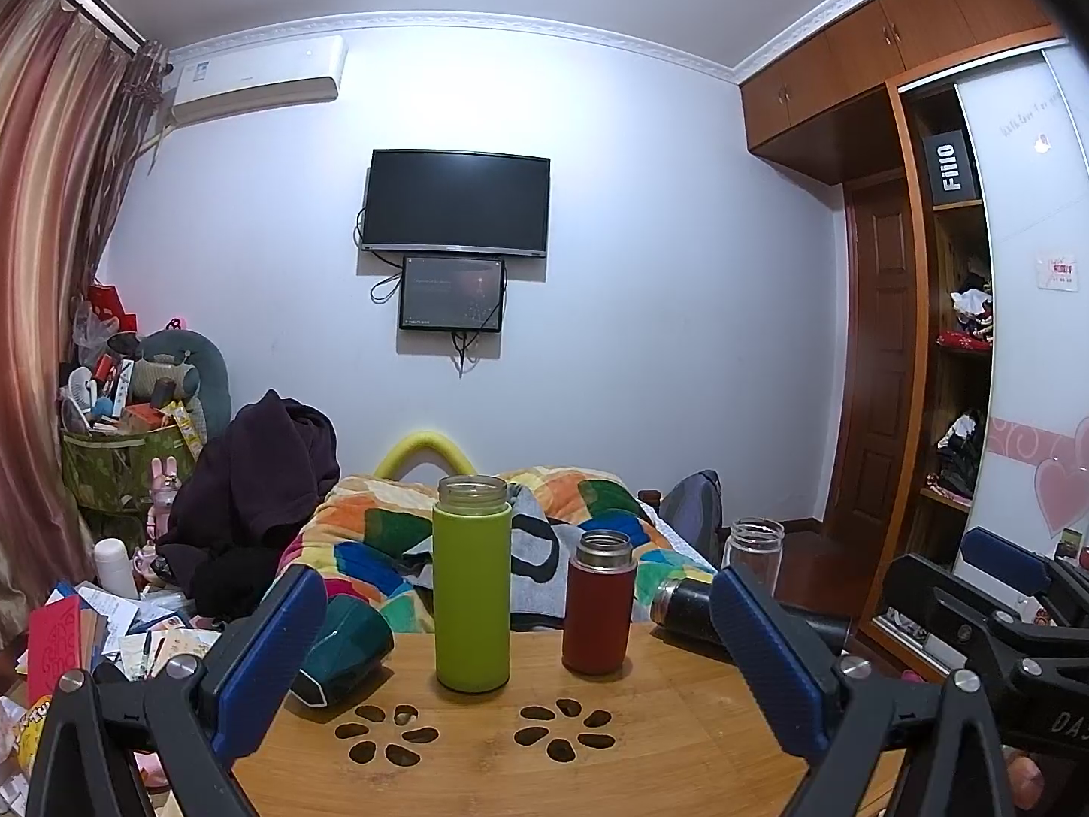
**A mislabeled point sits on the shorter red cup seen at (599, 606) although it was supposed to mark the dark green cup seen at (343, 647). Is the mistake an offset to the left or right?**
right

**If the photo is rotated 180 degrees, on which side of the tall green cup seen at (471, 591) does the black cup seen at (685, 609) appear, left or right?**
left

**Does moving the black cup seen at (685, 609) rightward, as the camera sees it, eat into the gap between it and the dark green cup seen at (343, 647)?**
no

